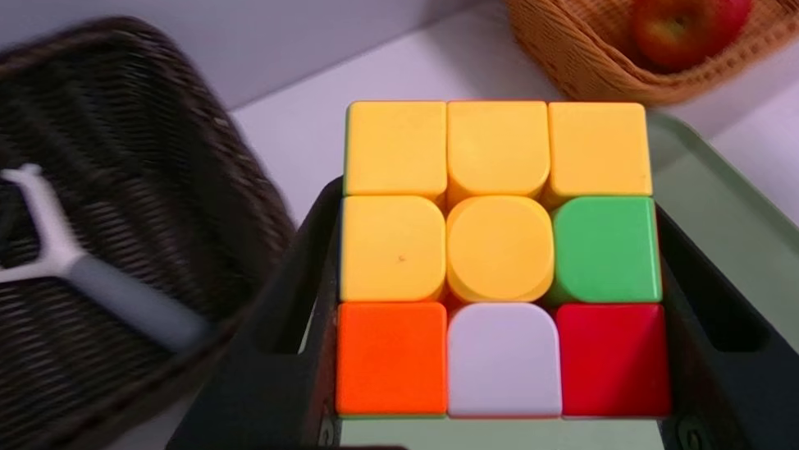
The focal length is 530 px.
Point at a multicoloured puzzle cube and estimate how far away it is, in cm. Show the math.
Position in the image: (503, 326)
Edges: (341, 259), (658, 259)
Size in the image = 658 - 341 = 317 px
Actual size ≈ 5.7 cm
Distance from the camera = focal length × actual size / size in the image = 530 × 5.7 / 317 = 9.5 cm
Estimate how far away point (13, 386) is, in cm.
27.7
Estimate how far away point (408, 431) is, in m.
0.29
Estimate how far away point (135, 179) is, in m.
0.34
